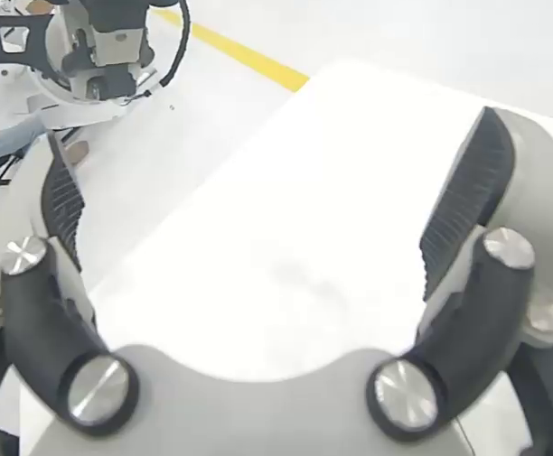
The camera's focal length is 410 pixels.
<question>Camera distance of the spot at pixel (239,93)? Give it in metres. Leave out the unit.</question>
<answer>2.042</answer>
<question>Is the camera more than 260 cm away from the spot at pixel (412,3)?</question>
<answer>no</answer>
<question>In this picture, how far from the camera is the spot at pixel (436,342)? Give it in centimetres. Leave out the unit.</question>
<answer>7.2</answer>
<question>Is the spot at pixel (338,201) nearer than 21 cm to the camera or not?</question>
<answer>no</answer>
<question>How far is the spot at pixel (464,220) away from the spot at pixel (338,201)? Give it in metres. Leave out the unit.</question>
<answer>0.353</answer>
